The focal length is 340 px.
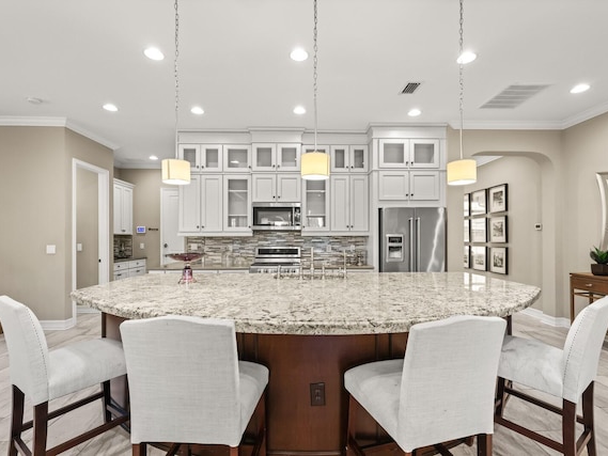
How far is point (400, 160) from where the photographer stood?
15.2 ft

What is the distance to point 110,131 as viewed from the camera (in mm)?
4878

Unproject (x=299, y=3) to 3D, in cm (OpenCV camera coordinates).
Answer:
(-3, -146, 220)

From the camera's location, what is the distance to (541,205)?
4.95 m

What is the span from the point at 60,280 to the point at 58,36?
3.10 meters

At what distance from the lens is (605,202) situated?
391cm

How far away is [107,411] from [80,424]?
42cm

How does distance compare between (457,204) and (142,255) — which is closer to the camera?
(457,204)

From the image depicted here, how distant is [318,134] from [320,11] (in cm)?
263

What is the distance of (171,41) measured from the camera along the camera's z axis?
2622 millimetres

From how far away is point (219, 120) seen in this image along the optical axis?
14.5 ft

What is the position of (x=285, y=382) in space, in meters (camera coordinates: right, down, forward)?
(-0.09, 0.74, 1.63)

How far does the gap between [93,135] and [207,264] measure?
252 cm

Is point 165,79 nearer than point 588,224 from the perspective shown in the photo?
Yes

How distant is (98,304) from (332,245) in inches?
151

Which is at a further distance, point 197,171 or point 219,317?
point 197,171

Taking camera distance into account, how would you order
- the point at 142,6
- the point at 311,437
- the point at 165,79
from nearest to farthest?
the point at 311,437
the point at 142,6
the point at 165,79

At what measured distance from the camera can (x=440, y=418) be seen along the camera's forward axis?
1.18 meters

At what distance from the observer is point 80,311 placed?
216 inches

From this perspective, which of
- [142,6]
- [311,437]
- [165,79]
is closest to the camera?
[311,437]

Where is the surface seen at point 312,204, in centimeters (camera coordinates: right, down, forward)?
(12, -34, 487)

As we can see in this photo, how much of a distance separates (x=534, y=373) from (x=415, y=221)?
3037mm

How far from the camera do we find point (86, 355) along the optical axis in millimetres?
1651
